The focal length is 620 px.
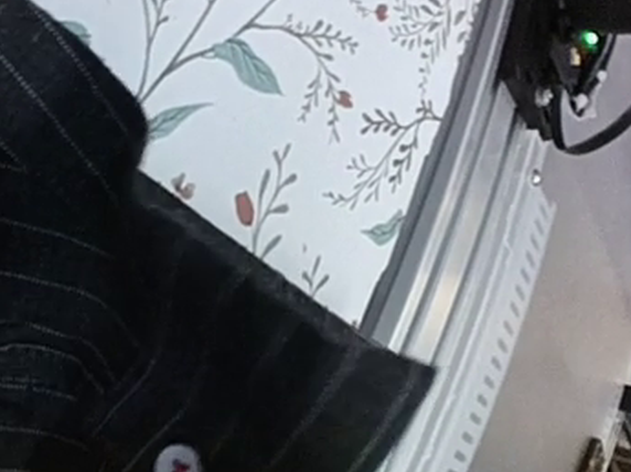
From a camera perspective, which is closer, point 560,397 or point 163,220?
point 163,220

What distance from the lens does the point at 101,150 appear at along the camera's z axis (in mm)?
135

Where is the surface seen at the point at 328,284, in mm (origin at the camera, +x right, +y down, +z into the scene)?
(5, 17, 226)

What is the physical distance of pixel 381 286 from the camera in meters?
0.25

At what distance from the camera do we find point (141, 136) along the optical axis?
0.14 meters

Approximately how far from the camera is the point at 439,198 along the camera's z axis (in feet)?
0.91

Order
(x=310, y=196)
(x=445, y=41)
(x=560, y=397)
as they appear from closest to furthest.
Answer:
(x=310, y=196), (x=445, y=41), (x=560, y=397)

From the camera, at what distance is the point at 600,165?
18.37 inches

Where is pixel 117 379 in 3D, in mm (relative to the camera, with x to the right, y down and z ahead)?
(-50, 37, 150)

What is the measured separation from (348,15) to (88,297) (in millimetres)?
141

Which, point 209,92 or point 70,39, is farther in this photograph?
point 209,92

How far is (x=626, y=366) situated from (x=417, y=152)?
0.52 m

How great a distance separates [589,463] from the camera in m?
0.55

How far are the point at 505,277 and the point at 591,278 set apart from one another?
180mm

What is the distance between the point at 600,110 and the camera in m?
0.46

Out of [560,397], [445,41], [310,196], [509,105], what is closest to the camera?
[310,196]

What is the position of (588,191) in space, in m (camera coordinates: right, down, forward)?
(0.207, -0.032, 0.442)

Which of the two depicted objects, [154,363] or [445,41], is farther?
[445,41]

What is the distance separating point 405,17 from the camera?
0.811ft

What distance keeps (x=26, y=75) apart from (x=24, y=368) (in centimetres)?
6.7

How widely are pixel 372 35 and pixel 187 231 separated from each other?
127 millimetres

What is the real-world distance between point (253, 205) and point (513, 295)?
208 millimetres

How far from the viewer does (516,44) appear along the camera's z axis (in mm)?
311
